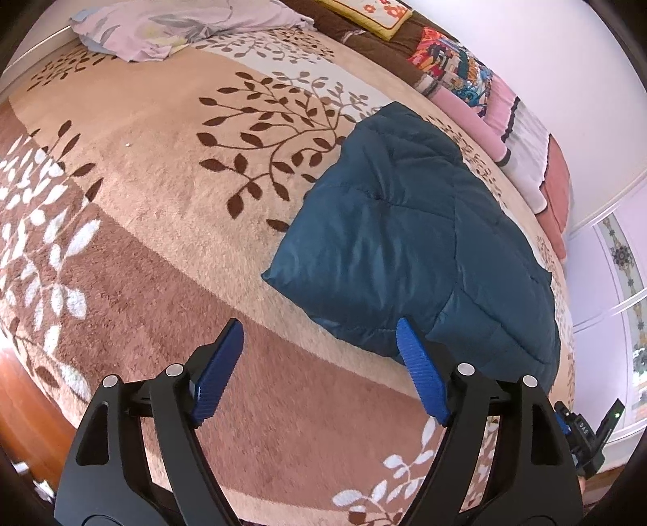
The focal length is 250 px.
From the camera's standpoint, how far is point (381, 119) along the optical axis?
0.738 ft

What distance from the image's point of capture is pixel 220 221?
0.187m

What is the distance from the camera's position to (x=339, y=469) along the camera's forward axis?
14.8 centimetres

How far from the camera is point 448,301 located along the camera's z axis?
158mm

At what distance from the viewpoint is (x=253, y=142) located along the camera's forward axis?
0.781 ft

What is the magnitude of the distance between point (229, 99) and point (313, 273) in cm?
26.2

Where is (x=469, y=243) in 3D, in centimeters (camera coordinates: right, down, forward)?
(12.4, -1.2, 17.8)

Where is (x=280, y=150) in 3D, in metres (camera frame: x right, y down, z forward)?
(-0.042, -0.117, 0.249)

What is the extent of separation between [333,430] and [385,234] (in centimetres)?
15.5

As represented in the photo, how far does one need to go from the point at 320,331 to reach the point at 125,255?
0.164 meters

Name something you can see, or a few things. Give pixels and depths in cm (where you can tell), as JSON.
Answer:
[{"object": "pale lilac cloth", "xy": [182, 24]}, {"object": "leaf-patterned bed blanket", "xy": [161, 170], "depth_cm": 18.0}, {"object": "dark teal quilted jacket", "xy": [409, 251], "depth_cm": 15.9}]

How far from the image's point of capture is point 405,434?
18.0cm

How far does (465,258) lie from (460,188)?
8.2cm

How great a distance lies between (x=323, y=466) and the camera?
0.145m

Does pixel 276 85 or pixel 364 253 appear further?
pixel 276 85

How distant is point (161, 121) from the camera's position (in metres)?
0.199

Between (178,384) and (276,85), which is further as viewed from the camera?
(276,85)

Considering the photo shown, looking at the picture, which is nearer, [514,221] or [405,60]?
[514,221]
